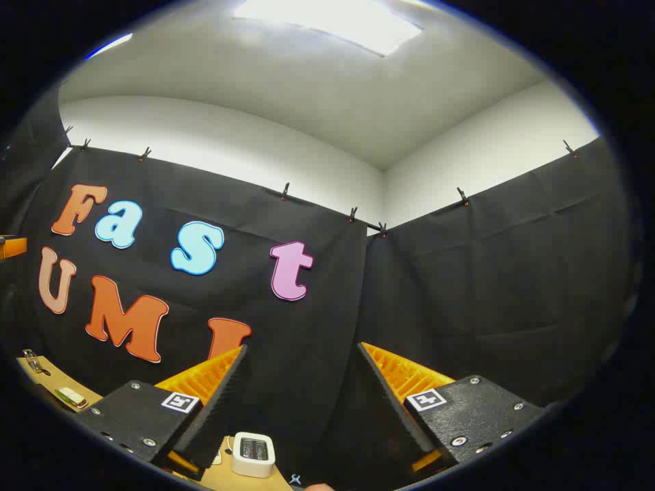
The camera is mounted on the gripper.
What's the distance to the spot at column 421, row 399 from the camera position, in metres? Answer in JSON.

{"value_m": 0.065}

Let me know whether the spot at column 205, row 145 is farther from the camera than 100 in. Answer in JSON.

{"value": false}

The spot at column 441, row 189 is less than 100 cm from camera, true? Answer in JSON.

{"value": false}

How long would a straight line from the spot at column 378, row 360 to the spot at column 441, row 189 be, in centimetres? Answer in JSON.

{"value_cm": 183.7}

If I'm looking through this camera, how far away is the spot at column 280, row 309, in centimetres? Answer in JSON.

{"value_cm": 85.3}

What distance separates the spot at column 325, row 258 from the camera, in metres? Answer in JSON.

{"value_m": 1.079}

